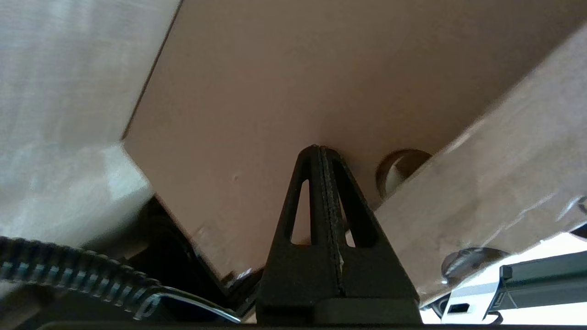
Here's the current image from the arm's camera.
the surface at column 267, row 186 observed depth ... 17.1cm
viewer distance to the surface at column 159, row 119 ... 20.5cm
camera range to the surface at column 80, row 107 ... 17.9cm
